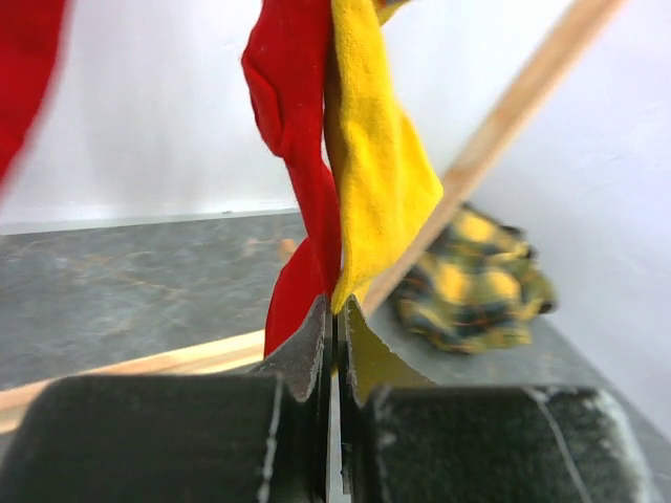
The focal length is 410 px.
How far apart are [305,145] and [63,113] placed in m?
0.330

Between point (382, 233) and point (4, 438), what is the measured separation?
289 millimetres

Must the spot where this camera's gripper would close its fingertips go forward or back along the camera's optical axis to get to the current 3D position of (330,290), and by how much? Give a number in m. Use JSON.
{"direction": "back", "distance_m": 0.025}

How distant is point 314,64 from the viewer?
0.111 m

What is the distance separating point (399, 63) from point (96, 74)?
0.368 metres

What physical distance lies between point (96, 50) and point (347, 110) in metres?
0.322

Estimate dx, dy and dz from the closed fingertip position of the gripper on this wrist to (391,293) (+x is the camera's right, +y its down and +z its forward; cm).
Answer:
(7.1, 3.7, 41.7)

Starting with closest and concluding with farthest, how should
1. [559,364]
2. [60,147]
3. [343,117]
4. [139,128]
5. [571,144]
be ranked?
[343,117], [60,147], [139,128], [559,364], [571,144]

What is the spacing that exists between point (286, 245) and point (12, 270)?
0.880ft

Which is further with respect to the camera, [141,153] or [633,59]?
[633,59]

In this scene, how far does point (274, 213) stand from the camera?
1.917 ft

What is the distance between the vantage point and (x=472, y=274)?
59.4cm

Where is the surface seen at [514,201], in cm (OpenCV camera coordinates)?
(34.2, -10.2, 80.8)

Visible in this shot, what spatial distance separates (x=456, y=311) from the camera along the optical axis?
547mm

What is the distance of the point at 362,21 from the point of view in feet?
0.327

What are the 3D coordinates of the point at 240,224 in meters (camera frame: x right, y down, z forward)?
(-0.129, -0.036, 0.524)

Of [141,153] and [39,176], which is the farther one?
[141,153]

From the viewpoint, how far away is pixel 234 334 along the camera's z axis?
0.397 meters

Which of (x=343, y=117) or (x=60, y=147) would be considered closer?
(x=343, y=117)

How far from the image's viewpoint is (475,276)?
58.9cm

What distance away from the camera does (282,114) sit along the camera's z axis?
12.1cm

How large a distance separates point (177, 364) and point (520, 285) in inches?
20.38

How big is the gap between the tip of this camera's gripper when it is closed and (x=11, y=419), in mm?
237

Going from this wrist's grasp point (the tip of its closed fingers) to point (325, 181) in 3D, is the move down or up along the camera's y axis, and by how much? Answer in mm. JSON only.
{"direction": "up", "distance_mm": 40}

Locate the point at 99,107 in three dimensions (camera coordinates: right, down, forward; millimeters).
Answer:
(-214, -129, 358)

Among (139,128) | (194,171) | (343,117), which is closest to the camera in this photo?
(343,117)

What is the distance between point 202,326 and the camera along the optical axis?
1.269 ft
